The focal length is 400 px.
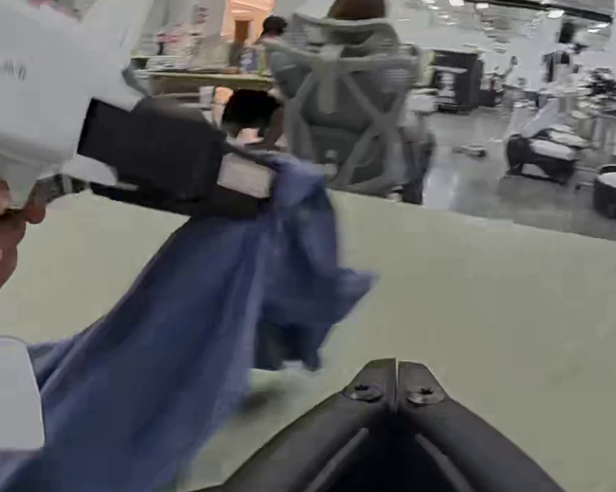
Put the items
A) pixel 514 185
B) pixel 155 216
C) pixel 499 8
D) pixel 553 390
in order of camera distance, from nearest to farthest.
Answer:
pixel 553 390
pixel 155 216
pixel 514 185
pixel 499 8

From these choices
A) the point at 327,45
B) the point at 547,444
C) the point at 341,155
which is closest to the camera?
the point at 547,444

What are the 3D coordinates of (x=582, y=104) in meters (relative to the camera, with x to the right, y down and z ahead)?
(2.365, -1.213, 2.794)

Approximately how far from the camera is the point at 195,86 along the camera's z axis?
231.3 cm

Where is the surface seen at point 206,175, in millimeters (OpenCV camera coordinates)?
(-61, -40, 236)

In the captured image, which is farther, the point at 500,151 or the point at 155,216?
the point at 500,151

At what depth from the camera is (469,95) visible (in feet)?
19.775

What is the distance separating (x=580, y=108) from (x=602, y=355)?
3.386 meters

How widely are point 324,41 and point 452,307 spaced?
86.7 cm

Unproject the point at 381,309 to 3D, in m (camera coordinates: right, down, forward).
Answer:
(0.113, 0.102, 0.632)

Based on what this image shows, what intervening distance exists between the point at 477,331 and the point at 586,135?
3.819 meters

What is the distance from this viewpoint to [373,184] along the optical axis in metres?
1.476

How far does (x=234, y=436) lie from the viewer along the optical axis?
15.99 inches

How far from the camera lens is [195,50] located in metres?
2.192

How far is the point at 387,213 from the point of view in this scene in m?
1.016

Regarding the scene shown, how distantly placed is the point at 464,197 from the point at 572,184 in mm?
1311

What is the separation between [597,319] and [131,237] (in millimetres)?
918

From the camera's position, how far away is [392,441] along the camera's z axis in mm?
90

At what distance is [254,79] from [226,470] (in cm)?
213.7

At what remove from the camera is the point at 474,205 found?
8.454 feet

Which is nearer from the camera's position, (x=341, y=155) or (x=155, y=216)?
(x=155, y=216)

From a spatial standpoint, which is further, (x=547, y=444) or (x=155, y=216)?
(x=155, y=216)

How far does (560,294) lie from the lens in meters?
0.646
